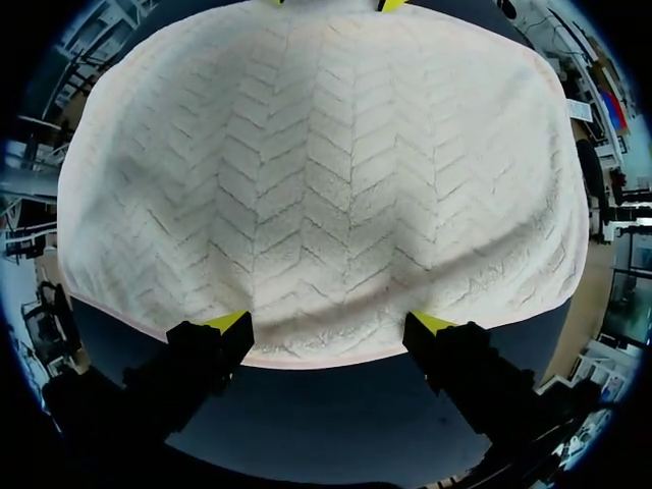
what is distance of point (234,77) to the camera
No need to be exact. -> ~11 centimetres
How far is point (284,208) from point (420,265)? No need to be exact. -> ~8 centimetres
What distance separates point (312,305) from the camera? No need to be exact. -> ~11 centimetres
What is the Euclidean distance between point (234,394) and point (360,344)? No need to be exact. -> ~11 centimetres
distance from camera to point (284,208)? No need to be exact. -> ~11 centimetres
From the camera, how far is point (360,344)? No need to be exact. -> ~11 centimetres
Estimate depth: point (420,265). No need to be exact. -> ~11 centimetres
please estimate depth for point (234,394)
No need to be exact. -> ~13 centimetres
